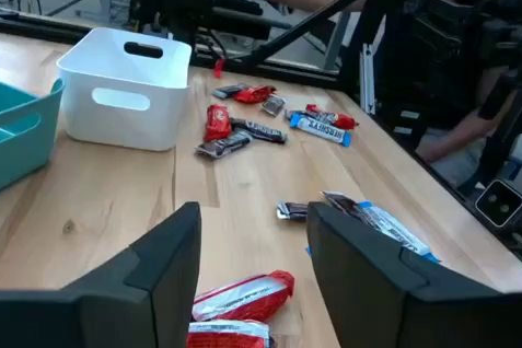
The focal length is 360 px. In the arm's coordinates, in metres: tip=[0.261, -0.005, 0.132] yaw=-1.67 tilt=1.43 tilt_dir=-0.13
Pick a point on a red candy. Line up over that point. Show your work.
Red candy: at (218, 128)
Going straight down, the gripper lands: below the picture
Error right in the picture ≈ 0.006 m
Error up in the picture ≈ 0.318 m
Picture right, in the arm's axes = (cos(yaw), sin(yaw)) = (cos(-1.67), sin(-1.67)) = (-0.099, -0.995)
Picture up, in the arm's axes = (-sin(yaw), cos(yaw)) = (0.995, -0.099)
Move = error right · picture right + error up · picture up = 0.006 · (-0.099, -0.995) + 0.318 · (0.995, -0.099) = (0.316, -0.037) m
New position = tip + move = (0.261, -0.005) + (0.316, -0.037) = (0.577, -0.042) m
Length of the move = √(0.316² + (-0.037)²) = 0.318 m
Lined up already (within 0.02 m)? 0.318 ≥ 0.02, so no
